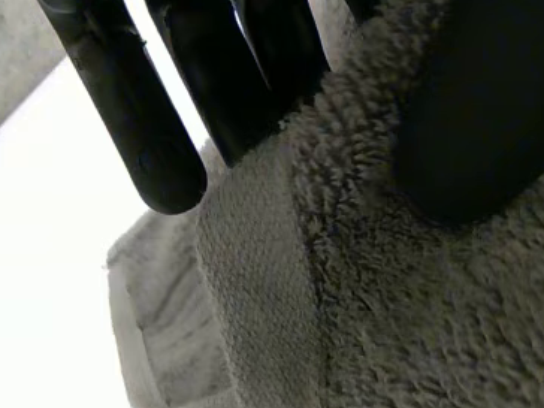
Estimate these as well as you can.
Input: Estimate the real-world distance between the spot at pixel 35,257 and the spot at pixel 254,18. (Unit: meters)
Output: around 0.226 meters
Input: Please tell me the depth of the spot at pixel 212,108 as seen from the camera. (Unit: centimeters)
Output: around 13.1 centimeters
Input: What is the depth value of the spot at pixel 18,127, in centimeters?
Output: around 54.1 centimeters
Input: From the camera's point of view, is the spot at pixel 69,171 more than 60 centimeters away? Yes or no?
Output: no
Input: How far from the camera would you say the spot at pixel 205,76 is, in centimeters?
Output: around 13.0 centimeters
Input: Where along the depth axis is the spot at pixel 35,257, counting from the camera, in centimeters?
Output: around 31.9 centimeters
